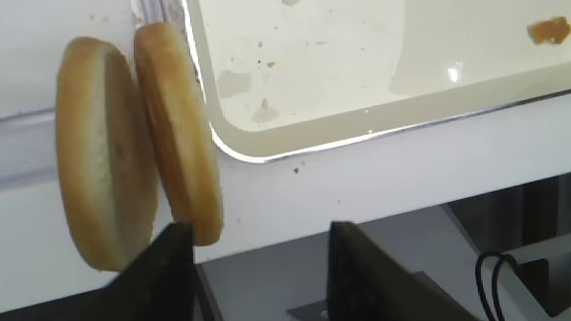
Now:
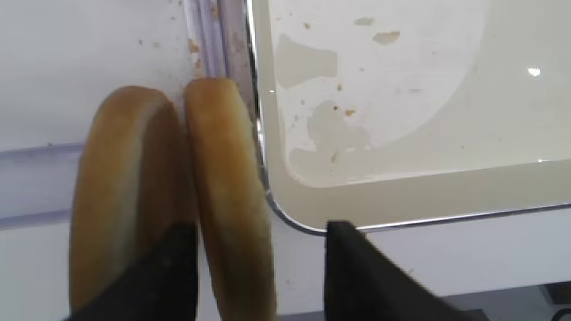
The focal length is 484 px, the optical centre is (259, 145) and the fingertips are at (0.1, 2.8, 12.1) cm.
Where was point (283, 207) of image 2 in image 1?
[224, 142]
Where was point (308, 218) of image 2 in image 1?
[247, 151]
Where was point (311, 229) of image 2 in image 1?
[250, 161]
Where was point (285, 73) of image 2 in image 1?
[215, 35]
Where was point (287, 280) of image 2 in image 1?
[238, 219]
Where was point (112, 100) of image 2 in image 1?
[71, 48]
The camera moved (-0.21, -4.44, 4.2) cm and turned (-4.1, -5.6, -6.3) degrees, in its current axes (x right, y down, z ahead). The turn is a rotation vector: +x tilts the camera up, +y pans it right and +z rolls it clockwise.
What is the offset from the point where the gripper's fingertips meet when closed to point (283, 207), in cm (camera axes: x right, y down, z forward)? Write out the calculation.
Same point in image 1: (224, 142)
Lens distortion: small
Corrected for the turn = (224, 142) rotated by (4.1, 5.6, 6.3) degrees = (274, 106)
Shift in y = 106 − 207 = -101 px
Pixels from centre = 106 − 145 = -39 px
Depth = (focal length × move down − pixels from centre × move ahead) / shift = (484 × (-4.44) − (-39) × 4.2) / (-101) = (-2148.96 − (-163.8)) / (-101) = -1985.16 / (-101) = 19.7 cm
Right of the camera = (x − centre x) × depth / focal length = (283 − 259) × 19.7 / 484 = 1.0 cm
Down from the camera = (y − centre y) × depth / focal length = (207 − 145) × 19.7 / 484 = 2.5 cm
Offset = (right, down, depth) − fingertips = (1.0, 2.5, 19.7) − (0.1, 2.8, 12.1) = (0.9, -0.3, 7.6) cm
Is that point where the fingertips would close? no
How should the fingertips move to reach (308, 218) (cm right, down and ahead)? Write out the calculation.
Same point in image 1: (247, 151)
Lens distortion: small
Corrected for the turn = (247, 151) rotated by (4.1, 5.6, 6.3) degrees = (296, 118)
Shift in y = 118 − 218 = -100 px
Pixels from centre = 118 − 145 = -27 px
Depth = (focal length × move down − pixels from centre × move ahead) / shift = (484 × (-4.44) − (-27) × 4.2) / (-100) = (-2148.96 − (-113.4)) / (-100) = -2035.56 / (-100) = 20.4 cm
Right of the camera = (x − centre x) × depth / focal length = (308 − 259) × 20.4 / 484 = 2.1 cm
Down from the camera = (y − centre y) × depth / focal length = (218 − 145) × 20.4 / 484 = 3.1 cm
Offset = (right, down, depth) − fingertips = (2.1, 3.1, 20.4) − (0.1, 2.8, 12.1) = (2.0, 0.3, 8.3) cm
Is that point where the fingertips would close? no
